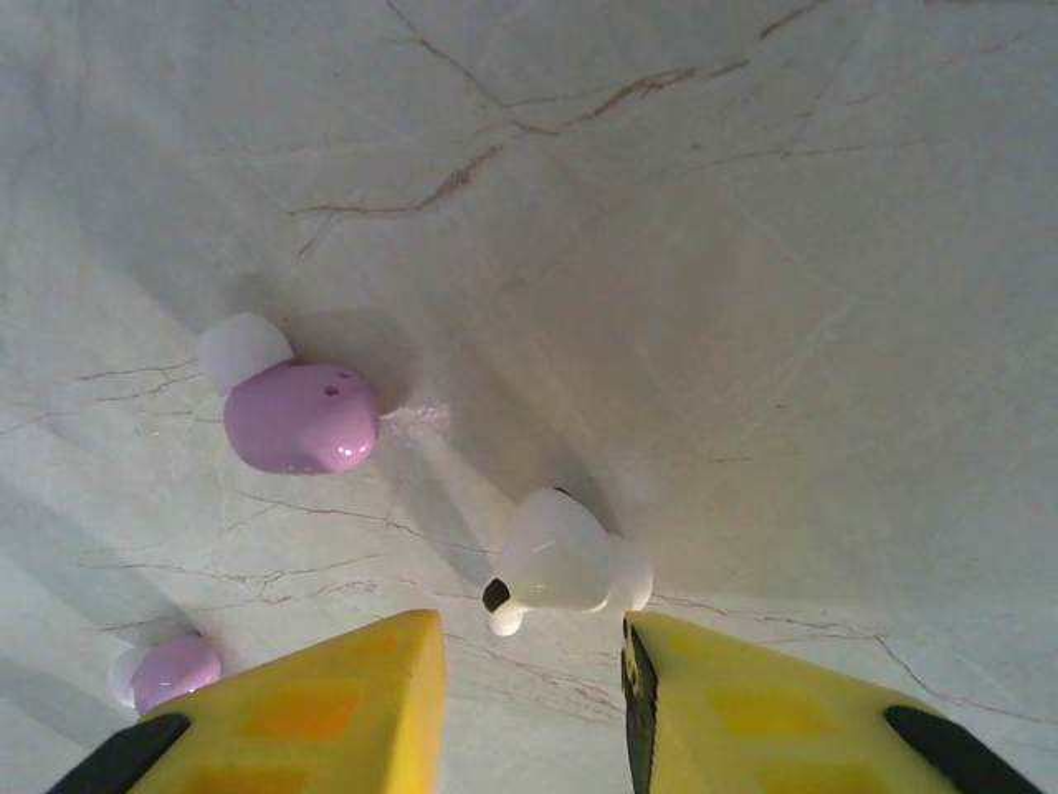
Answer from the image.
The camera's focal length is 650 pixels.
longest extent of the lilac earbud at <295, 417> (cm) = 2.8
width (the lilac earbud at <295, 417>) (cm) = 1.5
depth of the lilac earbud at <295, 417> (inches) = 3.3
